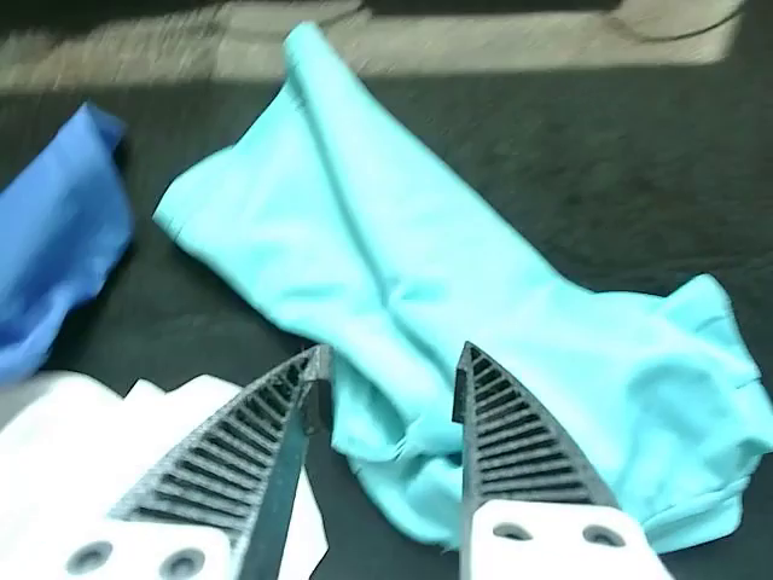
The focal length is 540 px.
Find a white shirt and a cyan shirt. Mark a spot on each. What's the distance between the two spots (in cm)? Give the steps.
White shirt: pixel (97, 417), depth ~ 27.8 cm
Cyan shirt: pixel (459, 302), depth ~ 28.8 cm
Difference across the image ~ 19.4 cm
Depth difference = 28.8 - 27.8 = 1.0 cm
Distance = sqrt(difference across the image**2 + depth difference**2) = sqrt(19.4**2 + 1.0**2) = 19.4 cm
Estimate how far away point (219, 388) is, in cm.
28.9
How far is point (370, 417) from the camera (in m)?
0.27
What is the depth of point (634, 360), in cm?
27.0
